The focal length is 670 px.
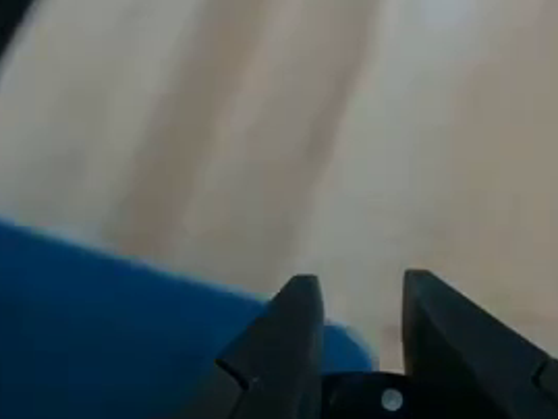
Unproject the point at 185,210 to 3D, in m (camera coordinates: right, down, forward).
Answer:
(-0.033, 0.000, 0.247)

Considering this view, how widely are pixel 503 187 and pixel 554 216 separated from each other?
0.020 m

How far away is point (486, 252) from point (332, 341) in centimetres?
8.9

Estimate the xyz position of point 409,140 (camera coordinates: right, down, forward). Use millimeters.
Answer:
(49, -26, 248)

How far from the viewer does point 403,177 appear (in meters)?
0.243

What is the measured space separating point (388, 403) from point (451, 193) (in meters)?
0.158

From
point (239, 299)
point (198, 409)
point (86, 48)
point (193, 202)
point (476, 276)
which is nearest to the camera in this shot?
point (198, 409)

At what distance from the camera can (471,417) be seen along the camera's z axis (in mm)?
71

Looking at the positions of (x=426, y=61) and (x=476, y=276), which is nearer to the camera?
(x=476, y=276)

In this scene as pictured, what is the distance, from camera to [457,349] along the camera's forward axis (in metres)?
0.077

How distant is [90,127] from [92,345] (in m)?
0.084

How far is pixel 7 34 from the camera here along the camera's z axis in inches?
11.14

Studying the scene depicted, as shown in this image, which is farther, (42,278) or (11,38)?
(11,38)

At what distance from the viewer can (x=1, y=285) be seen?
0.240 meters

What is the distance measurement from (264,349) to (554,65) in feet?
0.715

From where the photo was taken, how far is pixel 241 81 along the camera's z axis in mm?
264

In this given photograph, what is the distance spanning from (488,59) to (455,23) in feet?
0.067

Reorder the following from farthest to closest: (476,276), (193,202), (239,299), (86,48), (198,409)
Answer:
(86,48) → (193,202) → (476,276) → (239,299) → (198,409)

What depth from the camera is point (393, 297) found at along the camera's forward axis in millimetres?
228

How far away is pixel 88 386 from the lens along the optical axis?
8.95 inches

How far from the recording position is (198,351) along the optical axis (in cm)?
22.7

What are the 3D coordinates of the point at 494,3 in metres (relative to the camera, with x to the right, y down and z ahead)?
(0.087, -0.083, 0.266)

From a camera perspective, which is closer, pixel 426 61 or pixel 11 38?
pixel 426 61
